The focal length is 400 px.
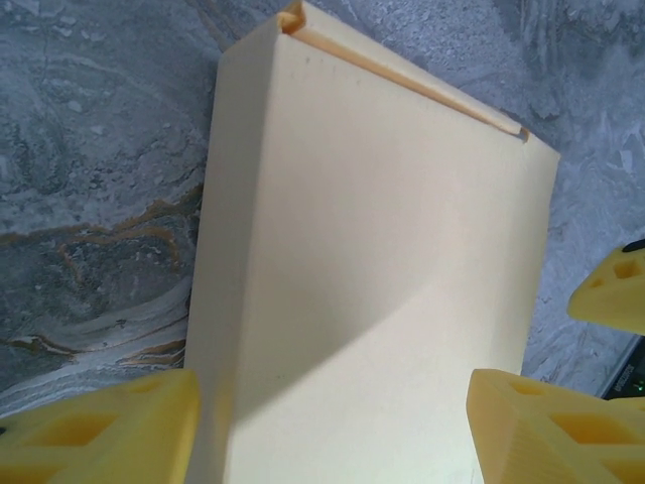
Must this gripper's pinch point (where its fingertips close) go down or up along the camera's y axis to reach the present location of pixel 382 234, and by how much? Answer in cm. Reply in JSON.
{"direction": "up", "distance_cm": 3.7}

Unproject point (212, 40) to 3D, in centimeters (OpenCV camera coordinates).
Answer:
(-3.4, -5.9, 11.5)

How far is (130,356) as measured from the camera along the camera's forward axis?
112 millimetres

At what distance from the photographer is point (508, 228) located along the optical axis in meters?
0.145

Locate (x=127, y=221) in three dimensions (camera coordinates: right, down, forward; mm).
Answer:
(-55, -6, 108)

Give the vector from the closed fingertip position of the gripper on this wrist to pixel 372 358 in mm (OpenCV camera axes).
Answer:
(11, -3, 17)

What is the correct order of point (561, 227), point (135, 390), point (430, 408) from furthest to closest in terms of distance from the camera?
point (561, 227), point (430, 408), point (135, 390)

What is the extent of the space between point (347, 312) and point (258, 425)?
0.034 meters

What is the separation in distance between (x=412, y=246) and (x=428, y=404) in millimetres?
54

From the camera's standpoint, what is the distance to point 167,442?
0.078 metres

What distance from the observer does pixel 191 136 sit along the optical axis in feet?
0.379

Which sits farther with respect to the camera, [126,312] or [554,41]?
[554,41]

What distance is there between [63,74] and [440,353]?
0.131 meters

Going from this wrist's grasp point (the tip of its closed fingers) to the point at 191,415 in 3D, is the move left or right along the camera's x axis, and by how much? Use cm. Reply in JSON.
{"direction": "left", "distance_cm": 3.2}

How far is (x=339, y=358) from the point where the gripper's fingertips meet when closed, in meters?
0.011

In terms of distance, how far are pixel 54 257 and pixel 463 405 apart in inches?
5.36

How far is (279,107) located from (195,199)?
0.048 meters

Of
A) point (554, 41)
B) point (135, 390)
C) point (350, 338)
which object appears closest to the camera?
point (135, 390)

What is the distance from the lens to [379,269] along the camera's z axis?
10.7cm

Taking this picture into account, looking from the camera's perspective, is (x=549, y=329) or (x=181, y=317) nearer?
(x=181, y=317)

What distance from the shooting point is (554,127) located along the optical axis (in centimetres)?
25.4

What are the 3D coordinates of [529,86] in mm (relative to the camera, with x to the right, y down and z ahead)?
(118, -91, 228)

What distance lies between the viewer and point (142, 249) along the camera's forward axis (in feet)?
0.363

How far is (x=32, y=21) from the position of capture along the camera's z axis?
90 mm

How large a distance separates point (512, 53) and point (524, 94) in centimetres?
2.5

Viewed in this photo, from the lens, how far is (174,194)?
11.4cm

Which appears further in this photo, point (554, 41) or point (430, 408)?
point (554, 41)
